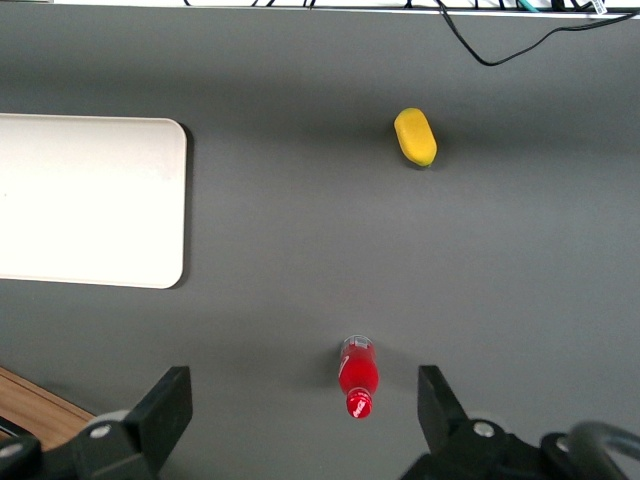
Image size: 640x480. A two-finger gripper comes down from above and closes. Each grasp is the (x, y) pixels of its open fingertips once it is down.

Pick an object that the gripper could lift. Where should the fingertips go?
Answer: [[336, 390], [378, 387]]

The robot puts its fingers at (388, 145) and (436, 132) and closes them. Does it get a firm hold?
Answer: Yes

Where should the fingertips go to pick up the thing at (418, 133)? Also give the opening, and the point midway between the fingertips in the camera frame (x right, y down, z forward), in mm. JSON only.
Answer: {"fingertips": [[388, 146], [437, 134]], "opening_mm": 75, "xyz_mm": [131, -149, 573]}

